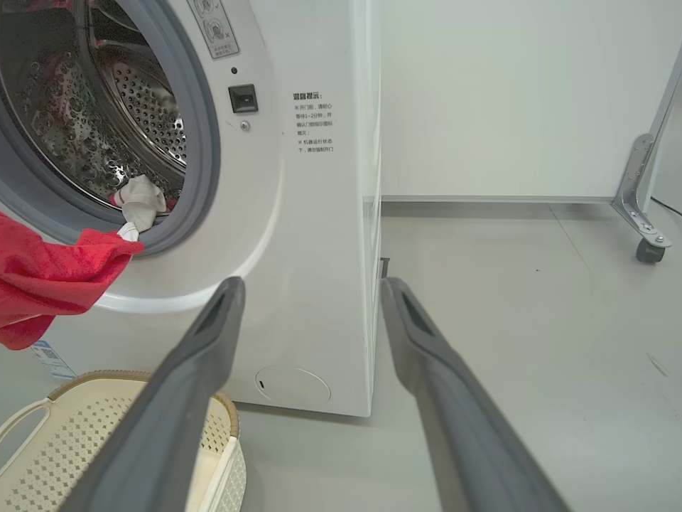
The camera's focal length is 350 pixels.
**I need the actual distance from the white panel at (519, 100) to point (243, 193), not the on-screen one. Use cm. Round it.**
64 cm.

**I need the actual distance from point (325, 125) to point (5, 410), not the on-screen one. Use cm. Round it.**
65 cm.

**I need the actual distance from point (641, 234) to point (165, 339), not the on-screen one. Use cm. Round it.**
84 cm.

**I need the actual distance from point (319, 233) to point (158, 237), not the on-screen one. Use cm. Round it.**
16 cm.

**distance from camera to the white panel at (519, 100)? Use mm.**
716 mm.

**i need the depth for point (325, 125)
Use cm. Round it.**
24 cm.

